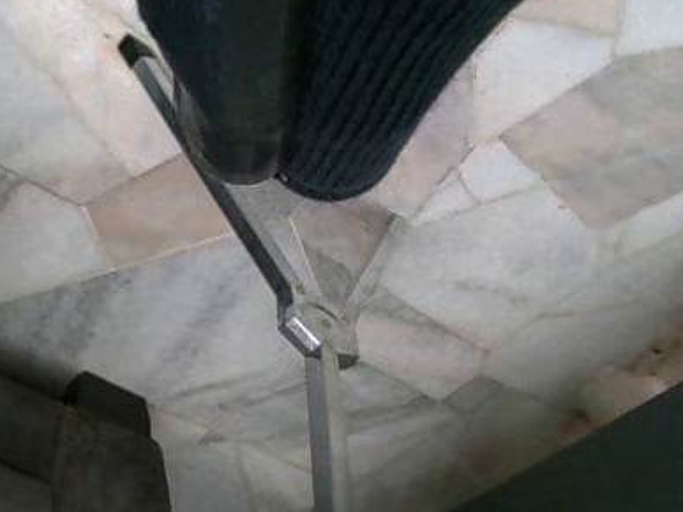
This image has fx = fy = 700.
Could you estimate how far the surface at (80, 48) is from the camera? 715 millimetres.
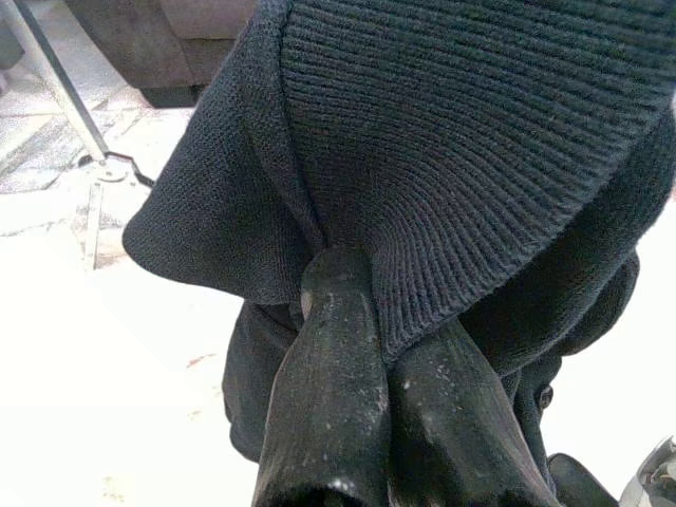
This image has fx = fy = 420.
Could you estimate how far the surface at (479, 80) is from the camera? 59 millimetres.
